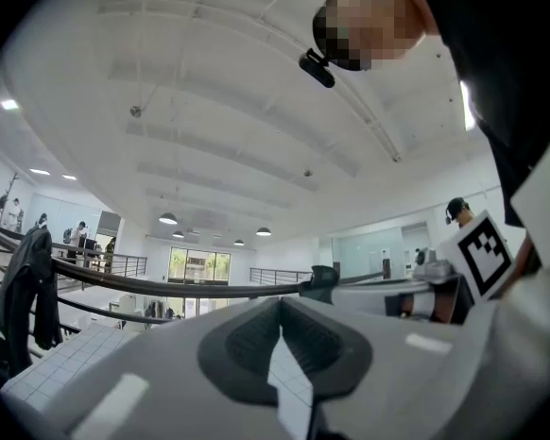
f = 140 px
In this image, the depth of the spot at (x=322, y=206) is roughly 420 cm.
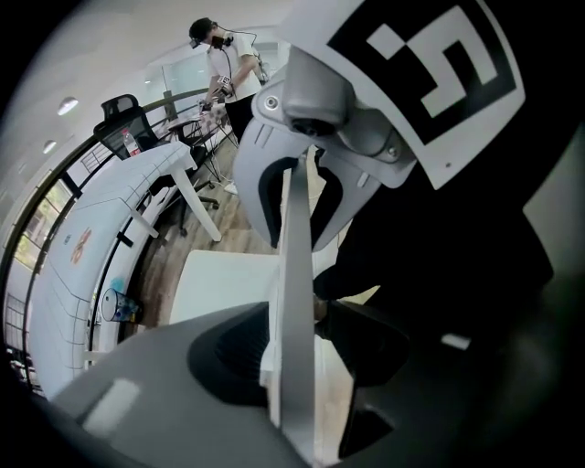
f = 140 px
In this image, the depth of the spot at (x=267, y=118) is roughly 7 cm.
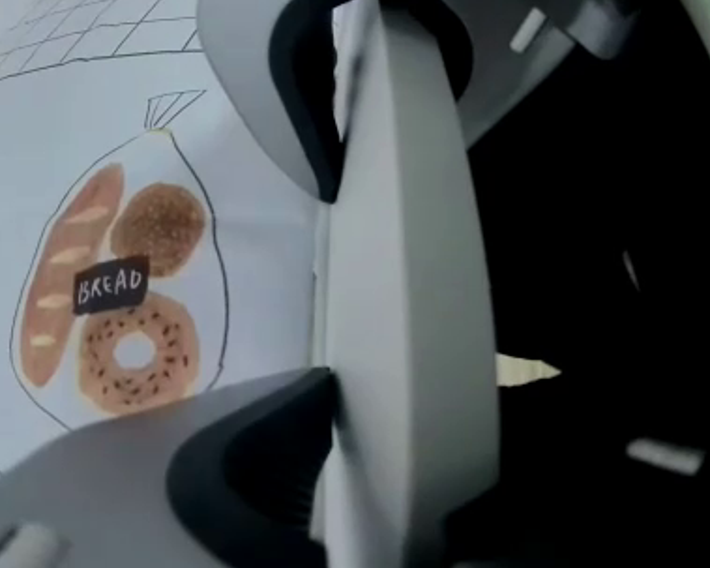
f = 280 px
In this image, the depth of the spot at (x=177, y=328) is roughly 12 cm.
